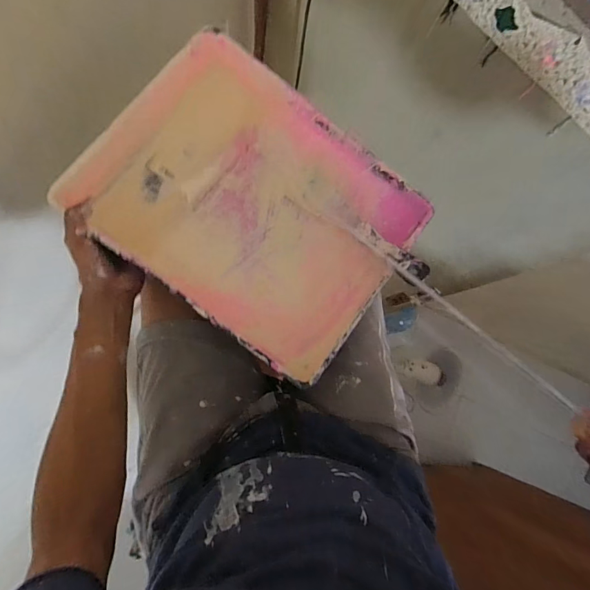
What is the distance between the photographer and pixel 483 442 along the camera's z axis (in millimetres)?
2137

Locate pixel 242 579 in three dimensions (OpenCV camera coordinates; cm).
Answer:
(-3.9, 21.6, 30.9)

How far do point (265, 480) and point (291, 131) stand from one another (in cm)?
40.8

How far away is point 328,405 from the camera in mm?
481

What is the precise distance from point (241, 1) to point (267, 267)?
715 millimetres

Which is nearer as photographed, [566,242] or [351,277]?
[351,277]

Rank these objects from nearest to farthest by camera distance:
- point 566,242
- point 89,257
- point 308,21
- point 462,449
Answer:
point 89,257 → point 566,242 → point 308,21 → point 462,449

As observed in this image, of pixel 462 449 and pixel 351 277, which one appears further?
pixel 462 449

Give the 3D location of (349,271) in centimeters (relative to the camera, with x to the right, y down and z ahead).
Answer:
(6.7, -2.8, 50.2)

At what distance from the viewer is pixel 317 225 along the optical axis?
50.4 cm

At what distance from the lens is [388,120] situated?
87.2 centimetres

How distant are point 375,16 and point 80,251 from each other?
63.8cm

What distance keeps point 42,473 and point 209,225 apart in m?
0.31

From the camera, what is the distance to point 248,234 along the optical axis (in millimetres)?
502

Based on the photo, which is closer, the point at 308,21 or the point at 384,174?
the point at 384,174

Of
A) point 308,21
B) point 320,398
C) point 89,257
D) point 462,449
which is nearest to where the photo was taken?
point 89,257

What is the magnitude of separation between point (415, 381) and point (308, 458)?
1775mm

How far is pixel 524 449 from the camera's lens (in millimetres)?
1901

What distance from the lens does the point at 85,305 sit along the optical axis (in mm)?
427

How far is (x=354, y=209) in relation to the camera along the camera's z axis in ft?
1.65

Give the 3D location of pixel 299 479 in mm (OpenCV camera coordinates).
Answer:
(4, 172, 381)

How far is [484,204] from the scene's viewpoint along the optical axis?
0.87m

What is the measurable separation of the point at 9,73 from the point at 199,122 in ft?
0.67
